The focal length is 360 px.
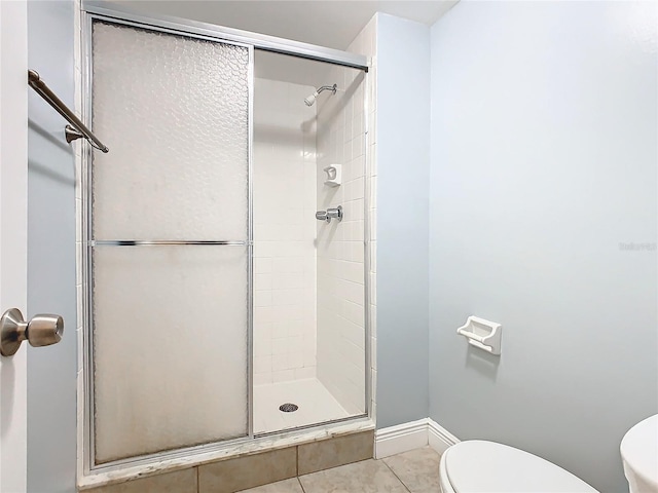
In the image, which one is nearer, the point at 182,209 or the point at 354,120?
the point at 182,209

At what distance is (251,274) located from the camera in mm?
1730

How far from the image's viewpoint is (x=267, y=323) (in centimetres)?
273

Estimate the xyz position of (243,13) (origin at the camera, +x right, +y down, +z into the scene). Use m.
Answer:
(-0.45, -1.22, 1.91)

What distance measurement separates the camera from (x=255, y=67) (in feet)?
8.06

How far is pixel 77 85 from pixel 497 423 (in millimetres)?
2231

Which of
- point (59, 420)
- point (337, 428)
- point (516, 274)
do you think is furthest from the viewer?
point (337, 428)

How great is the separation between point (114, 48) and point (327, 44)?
1.20m

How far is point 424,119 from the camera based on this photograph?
6.52 ft

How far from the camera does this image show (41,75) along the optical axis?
1101 millimetres

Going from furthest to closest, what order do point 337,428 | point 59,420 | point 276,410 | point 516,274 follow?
point 276,410 → point 337,428 → point 516,274 → point 59,420

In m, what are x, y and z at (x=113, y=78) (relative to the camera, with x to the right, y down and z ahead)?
(-0.89, -0.70, 1.50)

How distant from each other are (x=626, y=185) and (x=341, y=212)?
1.44 meters

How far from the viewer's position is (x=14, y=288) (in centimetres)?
52

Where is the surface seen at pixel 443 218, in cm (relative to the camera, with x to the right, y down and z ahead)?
(60, -15, 190)

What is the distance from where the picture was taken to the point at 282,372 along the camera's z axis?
276 cm

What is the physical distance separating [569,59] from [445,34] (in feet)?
2.51

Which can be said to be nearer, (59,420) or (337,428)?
(59,420)

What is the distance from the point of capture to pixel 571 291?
130 centimetres

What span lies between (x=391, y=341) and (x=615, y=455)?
983mm

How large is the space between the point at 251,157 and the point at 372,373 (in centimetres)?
127

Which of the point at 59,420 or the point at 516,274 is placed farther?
the point at 516,274

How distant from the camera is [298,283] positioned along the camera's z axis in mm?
2799
